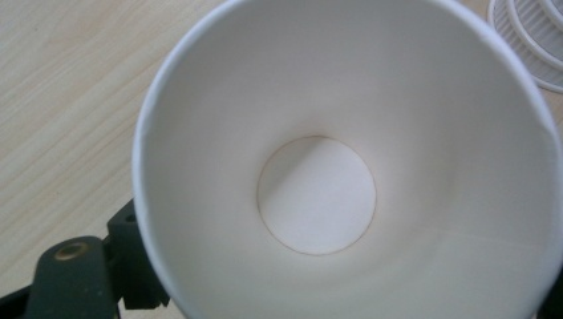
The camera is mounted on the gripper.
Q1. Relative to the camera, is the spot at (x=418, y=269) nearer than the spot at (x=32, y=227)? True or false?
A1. true

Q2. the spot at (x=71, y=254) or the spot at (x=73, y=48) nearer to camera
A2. the spot at (x=71, y=254)

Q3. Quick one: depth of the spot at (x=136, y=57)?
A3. 16.5 cm

